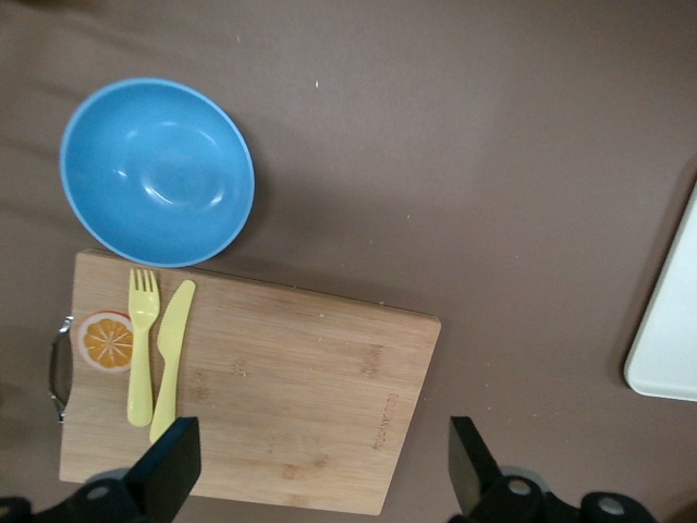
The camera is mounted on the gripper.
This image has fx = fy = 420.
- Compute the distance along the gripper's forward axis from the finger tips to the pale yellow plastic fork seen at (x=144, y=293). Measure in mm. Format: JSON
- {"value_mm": 198}
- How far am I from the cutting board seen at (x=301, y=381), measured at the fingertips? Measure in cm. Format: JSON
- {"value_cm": 24.9}
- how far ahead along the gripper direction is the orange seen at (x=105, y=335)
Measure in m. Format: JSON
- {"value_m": 0.203}
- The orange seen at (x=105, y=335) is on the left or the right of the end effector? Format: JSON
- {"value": "left"}
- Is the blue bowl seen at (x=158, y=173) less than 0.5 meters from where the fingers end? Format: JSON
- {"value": true}
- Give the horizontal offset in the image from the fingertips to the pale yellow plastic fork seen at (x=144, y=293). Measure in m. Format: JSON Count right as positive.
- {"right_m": -0.168}
